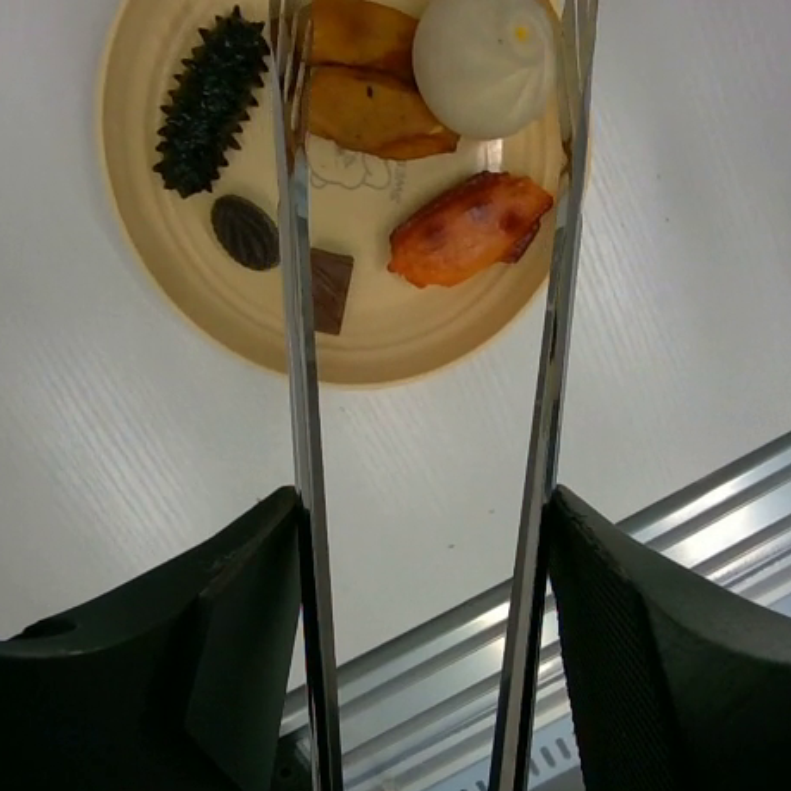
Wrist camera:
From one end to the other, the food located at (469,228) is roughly 78 mm.
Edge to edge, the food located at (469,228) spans 39 mm.
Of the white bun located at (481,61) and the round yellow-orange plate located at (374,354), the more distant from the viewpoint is the round yellow-orange plate.
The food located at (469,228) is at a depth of 289 mm.
